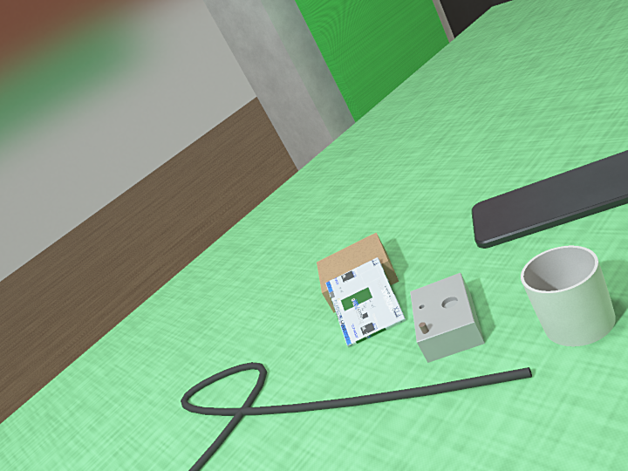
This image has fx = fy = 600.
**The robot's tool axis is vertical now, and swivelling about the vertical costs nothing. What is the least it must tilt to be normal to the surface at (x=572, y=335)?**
Approximately 87°

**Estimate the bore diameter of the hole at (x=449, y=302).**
Approximately 13 mm

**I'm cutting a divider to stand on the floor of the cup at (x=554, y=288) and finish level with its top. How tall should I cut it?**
Approximately 39 mm

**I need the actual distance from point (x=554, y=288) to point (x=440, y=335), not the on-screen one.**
Approximately 85 mm

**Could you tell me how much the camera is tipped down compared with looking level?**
Approximately 23°

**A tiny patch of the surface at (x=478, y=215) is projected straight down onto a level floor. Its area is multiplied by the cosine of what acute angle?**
Approximately 1°

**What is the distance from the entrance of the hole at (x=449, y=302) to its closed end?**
Approximately 4 mm

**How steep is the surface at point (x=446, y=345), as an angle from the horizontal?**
Approximately 90°

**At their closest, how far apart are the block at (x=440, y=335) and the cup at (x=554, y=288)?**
Approximately 41 mm

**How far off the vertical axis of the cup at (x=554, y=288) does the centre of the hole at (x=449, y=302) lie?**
Approximately 89 mm

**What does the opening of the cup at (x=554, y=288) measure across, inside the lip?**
Approximately 44 mm

